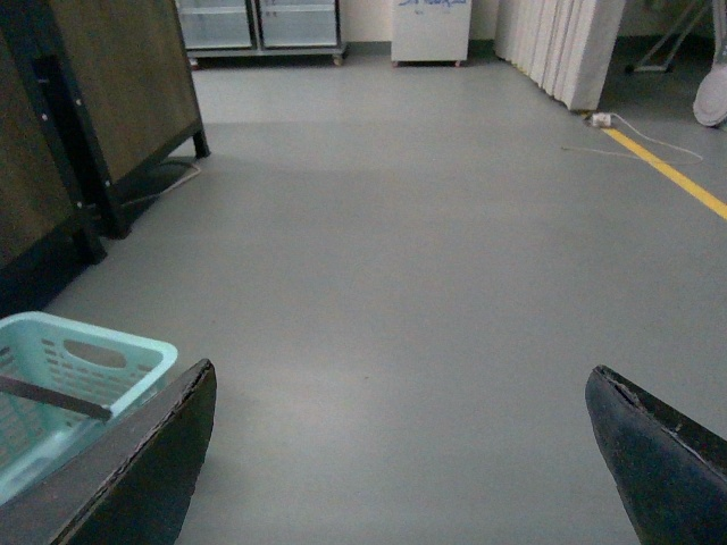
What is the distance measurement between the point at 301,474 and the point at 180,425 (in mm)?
622

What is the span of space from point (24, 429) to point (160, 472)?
0.759m

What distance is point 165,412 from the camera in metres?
0.079

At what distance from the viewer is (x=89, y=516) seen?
0.060 metres

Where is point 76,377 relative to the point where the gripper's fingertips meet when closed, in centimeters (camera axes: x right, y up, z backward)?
(-43.3, -12.5, -56.4)

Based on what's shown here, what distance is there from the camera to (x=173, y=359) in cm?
57.8

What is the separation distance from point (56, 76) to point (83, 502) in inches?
47.56

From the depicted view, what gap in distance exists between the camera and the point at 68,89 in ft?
3.257

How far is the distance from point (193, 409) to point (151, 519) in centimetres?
1.9

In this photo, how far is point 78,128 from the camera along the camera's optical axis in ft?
3.385

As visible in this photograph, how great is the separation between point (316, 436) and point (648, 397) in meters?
0.661

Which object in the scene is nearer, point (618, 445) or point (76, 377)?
point (618, 445)

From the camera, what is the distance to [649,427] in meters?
0.080

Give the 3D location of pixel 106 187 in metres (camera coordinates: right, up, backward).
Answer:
(-0.642, 0.225, -1.117)

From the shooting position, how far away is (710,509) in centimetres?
6.9

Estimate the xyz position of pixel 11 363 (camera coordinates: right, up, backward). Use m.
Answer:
(-0.492, -0.120, -0.626)

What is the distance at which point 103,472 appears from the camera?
0.066 m

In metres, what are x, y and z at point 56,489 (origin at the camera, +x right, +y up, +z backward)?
(-0.043, -0.030, -0.063)

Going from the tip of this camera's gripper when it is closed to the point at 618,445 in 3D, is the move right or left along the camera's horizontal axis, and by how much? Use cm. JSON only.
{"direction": "right", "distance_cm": 4.2}

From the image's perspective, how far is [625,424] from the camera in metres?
0.086

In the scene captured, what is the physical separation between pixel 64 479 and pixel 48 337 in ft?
2.323
